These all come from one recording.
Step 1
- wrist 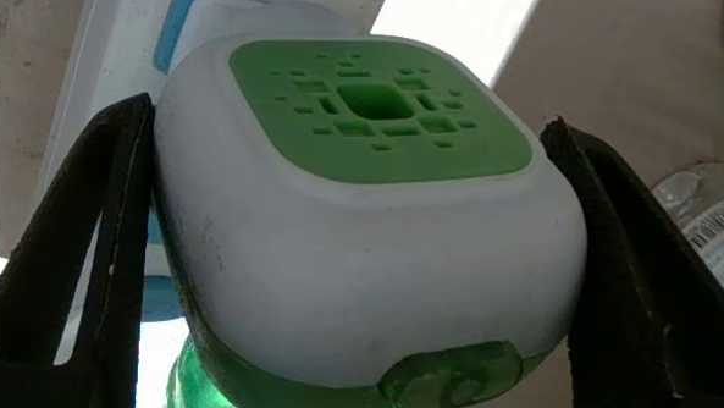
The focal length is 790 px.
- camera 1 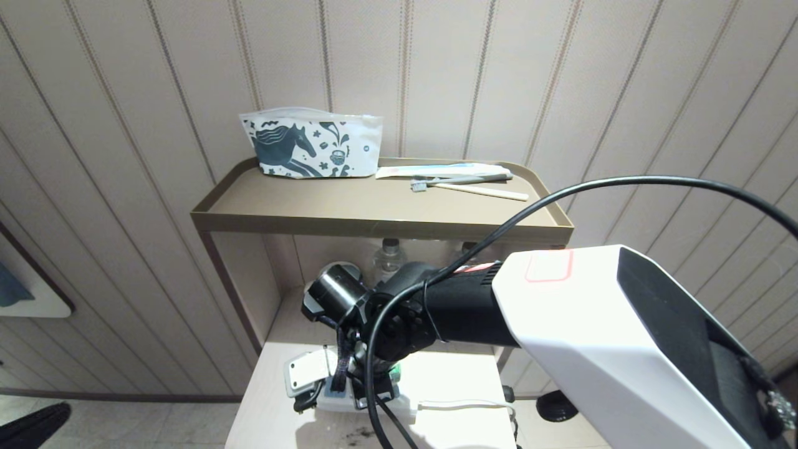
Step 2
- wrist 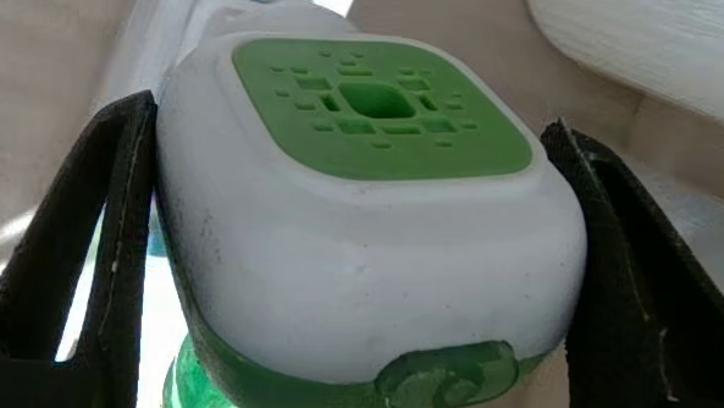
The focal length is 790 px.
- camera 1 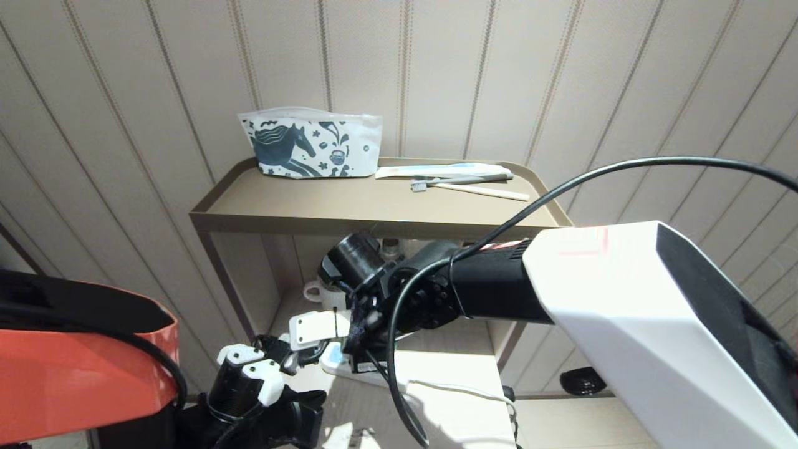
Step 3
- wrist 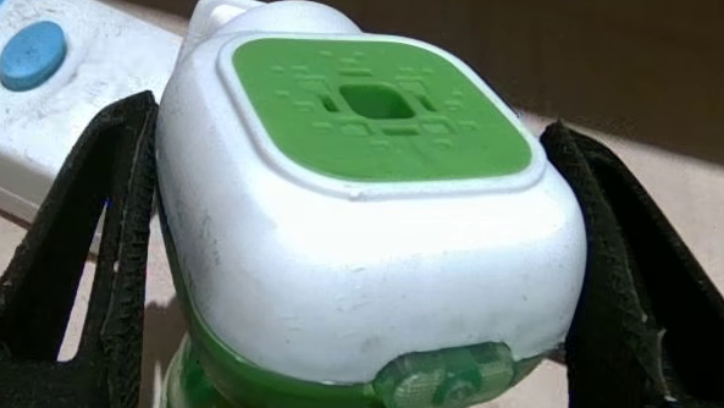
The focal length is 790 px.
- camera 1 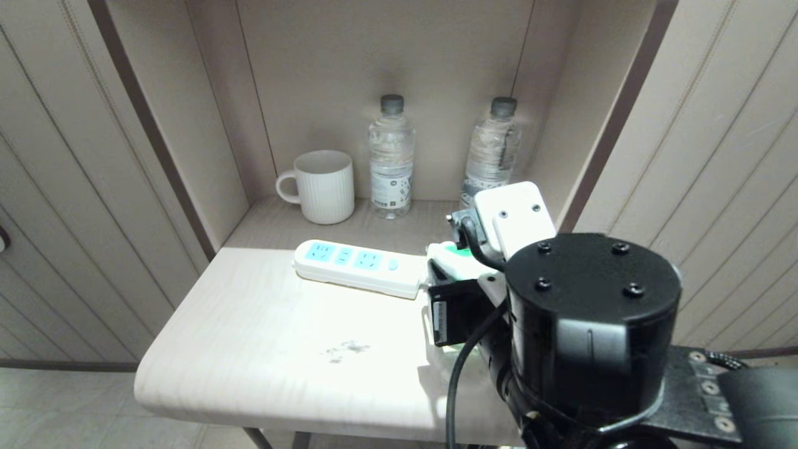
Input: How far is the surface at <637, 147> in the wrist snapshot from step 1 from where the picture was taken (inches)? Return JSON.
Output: {"result_in": 11.8}
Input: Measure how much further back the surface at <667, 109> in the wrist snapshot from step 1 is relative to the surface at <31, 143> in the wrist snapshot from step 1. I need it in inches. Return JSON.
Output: {"result_in": 3.5}
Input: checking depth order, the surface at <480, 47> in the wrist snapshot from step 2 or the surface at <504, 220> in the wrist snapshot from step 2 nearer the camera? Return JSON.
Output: {"result": "surface at <504, 220> in the wrist snapshot from step 2"}
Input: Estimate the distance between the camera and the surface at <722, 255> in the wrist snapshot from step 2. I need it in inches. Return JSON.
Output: {"result_in": 9.9}
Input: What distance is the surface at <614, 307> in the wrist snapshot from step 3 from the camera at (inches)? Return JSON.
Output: {"result_in": 3.6}
